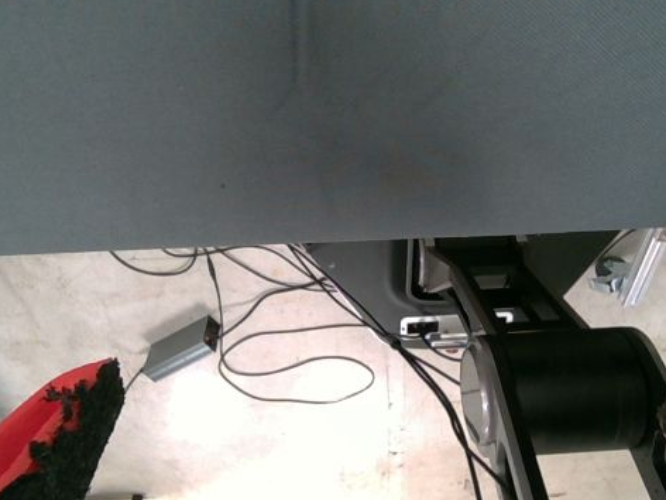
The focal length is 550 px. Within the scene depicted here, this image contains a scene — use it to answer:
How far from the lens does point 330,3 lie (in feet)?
0.609

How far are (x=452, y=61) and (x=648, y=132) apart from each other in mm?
87

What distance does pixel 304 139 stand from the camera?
0.214m

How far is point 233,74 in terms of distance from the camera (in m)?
0.198

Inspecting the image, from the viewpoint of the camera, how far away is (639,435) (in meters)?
0.512

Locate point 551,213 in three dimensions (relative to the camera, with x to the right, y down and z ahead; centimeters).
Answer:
(9.4, -1.6, 23.6)

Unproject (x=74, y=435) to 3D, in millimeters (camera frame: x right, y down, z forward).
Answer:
(-37, 27, 78)

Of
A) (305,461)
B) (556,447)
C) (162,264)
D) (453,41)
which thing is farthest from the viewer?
(305,461)

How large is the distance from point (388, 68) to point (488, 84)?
38mm

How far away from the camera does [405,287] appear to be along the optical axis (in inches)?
39.17

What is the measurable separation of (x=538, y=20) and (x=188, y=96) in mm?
127

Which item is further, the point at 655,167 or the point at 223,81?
the point at 655,167

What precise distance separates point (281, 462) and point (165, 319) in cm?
73.3

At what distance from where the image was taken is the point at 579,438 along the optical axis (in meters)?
0.509

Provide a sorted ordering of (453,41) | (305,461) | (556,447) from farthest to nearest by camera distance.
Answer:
(305,461) → (556,447) → (453,41)

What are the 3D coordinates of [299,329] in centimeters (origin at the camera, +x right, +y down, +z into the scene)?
(-9.2, 22.1, 153.0)

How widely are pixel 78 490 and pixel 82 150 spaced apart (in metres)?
0.164

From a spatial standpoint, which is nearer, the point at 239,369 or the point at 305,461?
the point at 239,369

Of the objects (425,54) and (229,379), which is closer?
(425,54)

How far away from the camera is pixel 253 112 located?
0.207 meters

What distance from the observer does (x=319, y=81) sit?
201 mm

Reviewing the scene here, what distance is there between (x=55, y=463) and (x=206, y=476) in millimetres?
2067

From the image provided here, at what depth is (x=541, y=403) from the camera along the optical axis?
19.96 inches
